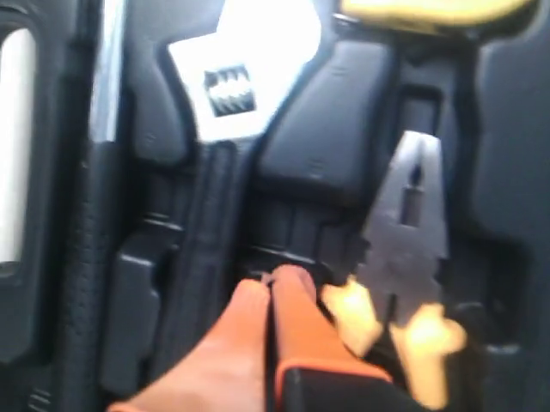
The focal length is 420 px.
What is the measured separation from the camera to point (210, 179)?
14.0 centimetres

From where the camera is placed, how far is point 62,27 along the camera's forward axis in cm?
15.0

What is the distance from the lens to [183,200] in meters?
0.16

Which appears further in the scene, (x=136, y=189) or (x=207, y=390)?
(x=136, y=189)

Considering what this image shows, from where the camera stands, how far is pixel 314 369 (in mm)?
71

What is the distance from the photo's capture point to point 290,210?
14.6 cm

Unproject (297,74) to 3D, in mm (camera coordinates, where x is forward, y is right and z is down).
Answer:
(132, 7, -35)

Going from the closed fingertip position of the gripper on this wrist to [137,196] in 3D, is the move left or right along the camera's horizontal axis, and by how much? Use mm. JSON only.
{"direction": "left", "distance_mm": 52}

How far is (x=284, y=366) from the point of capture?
0.240 feet

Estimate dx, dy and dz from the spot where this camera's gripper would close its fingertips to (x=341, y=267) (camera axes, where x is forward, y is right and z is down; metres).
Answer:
(0.020, 0.023, -0.006)

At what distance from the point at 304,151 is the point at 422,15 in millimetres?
50

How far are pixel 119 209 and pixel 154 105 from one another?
4.0 centimetres

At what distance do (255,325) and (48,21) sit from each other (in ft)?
0.44

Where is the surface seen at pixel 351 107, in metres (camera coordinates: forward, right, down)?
(0.128, 0.023, -0.024)

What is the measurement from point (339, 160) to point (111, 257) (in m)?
0.09

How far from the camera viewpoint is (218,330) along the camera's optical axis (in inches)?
3.30

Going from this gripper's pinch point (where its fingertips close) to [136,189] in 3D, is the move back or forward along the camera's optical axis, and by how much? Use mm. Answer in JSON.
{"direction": "forward", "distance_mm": 41}

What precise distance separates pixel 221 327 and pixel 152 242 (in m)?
0.08

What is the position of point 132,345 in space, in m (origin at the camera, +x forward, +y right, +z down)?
(0.149, -0.049, 0.055)

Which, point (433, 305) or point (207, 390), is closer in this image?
point (207, 390)

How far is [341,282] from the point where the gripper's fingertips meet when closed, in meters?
0.03

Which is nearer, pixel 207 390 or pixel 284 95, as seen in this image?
pixel 207 390

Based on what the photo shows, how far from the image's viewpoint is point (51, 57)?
151 millimetres

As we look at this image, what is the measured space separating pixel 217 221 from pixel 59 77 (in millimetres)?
77

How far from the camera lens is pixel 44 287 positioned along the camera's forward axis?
0.521 feet
